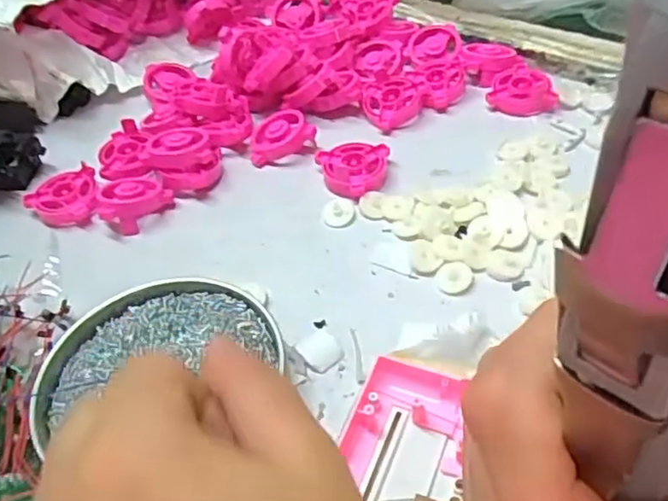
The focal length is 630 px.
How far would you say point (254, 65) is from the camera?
52.3 cm

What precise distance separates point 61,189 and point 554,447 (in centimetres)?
44.2

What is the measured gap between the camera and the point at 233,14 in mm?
621

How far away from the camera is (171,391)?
159 mm

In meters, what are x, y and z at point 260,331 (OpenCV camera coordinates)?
(-0.043, 0.047, 0.369)

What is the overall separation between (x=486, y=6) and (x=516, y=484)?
555mm

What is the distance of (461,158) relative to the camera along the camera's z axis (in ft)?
1.61

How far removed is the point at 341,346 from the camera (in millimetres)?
378

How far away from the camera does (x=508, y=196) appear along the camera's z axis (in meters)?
0.44

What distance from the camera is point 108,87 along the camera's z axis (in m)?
0.57

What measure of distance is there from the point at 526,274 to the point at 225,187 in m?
0.24

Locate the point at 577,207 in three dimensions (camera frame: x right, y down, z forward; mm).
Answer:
(164, -29, 425)

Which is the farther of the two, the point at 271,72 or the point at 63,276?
the point at 271,72

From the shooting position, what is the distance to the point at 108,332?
38.2 centimetres

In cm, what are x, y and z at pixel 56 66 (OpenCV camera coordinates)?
(-24.0, -16.0, 54.7)

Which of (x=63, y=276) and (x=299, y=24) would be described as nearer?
(x=63, y=276)

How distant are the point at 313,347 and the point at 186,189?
0.18 metres

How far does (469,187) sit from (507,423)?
1.127 feet

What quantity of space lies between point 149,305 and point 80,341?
0.04 m

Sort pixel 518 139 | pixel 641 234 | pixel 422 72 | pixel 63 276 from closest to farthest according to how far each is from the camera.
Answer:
pixel 641 234 → pixel 63 276 → pixel 518 139 → pixel 422 72

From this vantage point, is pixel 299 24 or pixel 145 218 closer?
pixel 145 218

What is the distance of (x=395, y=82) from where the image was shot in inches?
20.82

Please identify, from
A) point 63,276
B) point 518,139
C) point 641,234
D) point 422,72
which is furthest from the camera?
point 422,72
